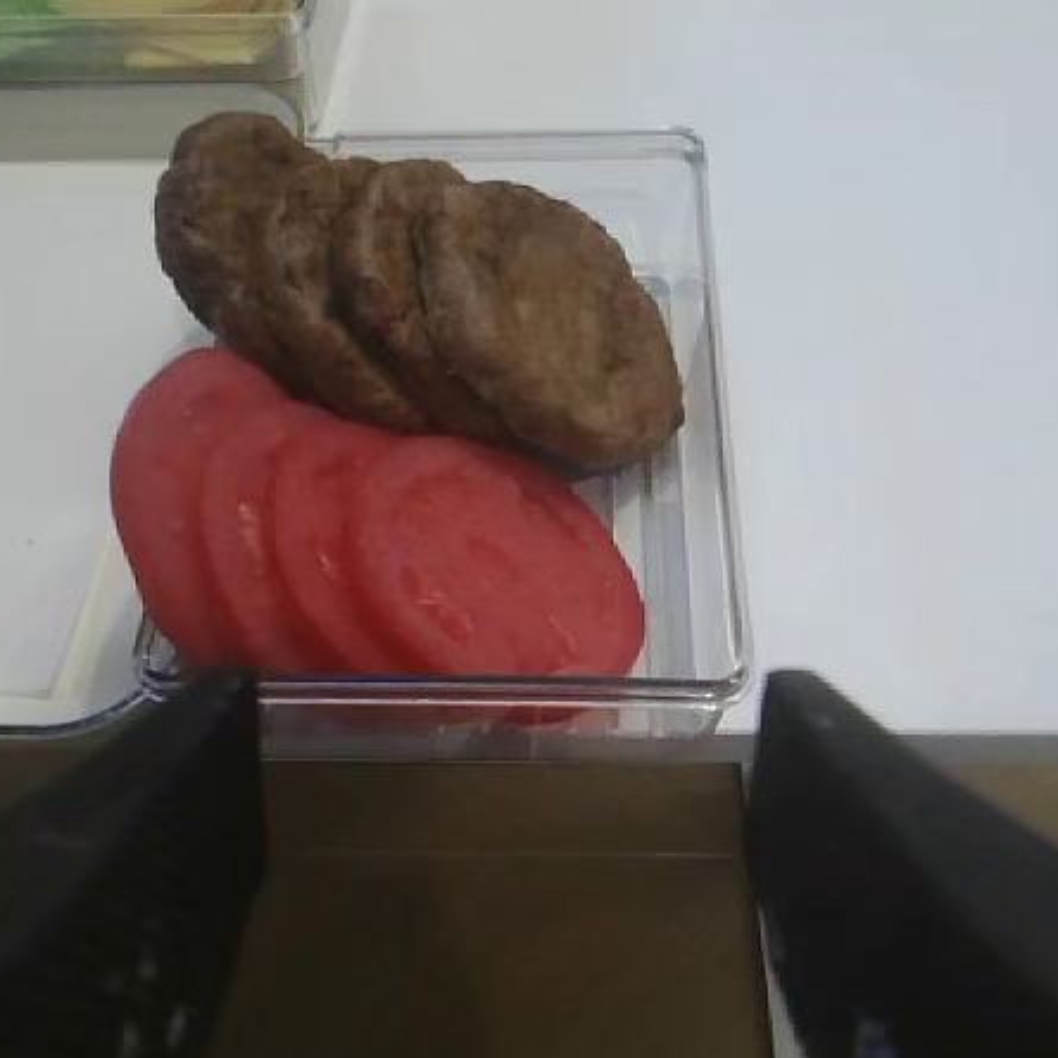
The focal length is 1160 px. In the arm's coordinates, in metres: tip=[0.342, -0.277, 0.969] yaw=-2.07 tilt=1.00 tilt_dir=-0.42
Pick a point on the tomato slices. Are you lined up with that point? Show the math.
Tomato slices: pixel (388, 540)
Going straight down, the gripper lands at: (585, 1052)
Offset right in the image ≈ -0.039 m
Offset up in the image ≈ 0.102 m
Image right, in the arm's axes = (cos(yaw), sin(yaw)) = (cos(-2.07), sin(-2.07)) = (-0.479, -0.878)
Image up, in the arm's axes = (-sin(yaw), cos(yaw)) = (0.878, -0.479)
Move = offset right · image right + offset up · image up = -0.039 · (-0.479, -0.878) + 0.102 · (0.878, -0.479) = (0.108, -0.015) m
Target = tip + move = (0.342, -0.277) + (0.108, -0.015) = (0.450, -0.292) m
Distance to move = √(0.108² + (-0.015)²) = 0.109 m
Lined up (within 0.02 m)? 0.109 ≥ 0.02, so no
